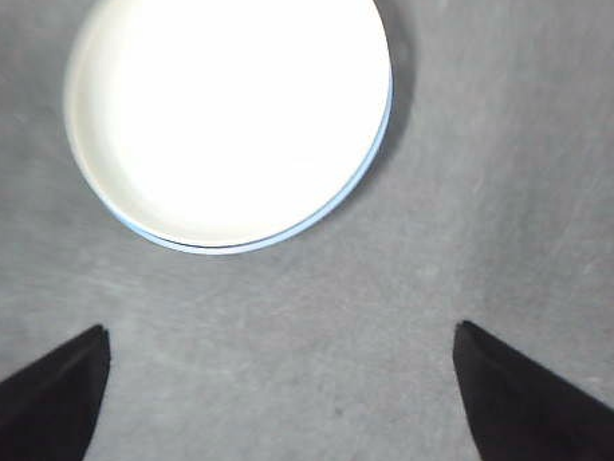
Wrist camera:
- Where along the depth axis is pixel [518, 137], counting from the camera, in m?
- 0.349 meters
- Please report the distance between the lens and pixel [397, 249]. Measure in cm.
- 34.8 centimeters
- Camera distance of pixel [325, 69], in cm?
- 37.6 centimeters
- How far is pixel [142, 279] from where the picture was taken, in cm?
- 37.3 centimeters
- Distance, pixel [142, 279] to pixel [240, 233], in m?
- 0.074 meters
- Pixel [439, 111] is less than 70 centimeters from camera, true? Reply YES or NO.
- YES
